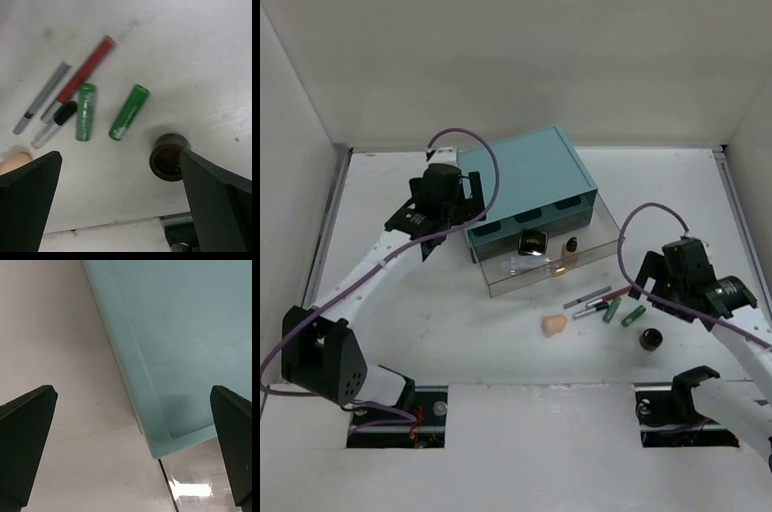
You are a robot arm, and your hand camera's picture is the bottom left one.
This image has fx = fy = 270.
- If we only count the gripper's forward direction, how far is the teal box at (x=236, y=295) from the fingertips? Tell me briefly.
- 7.4 cm in the pointing direction.
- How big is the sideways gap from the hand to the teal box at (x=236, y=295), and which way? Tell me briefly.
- Maybe 6.8 cm right.
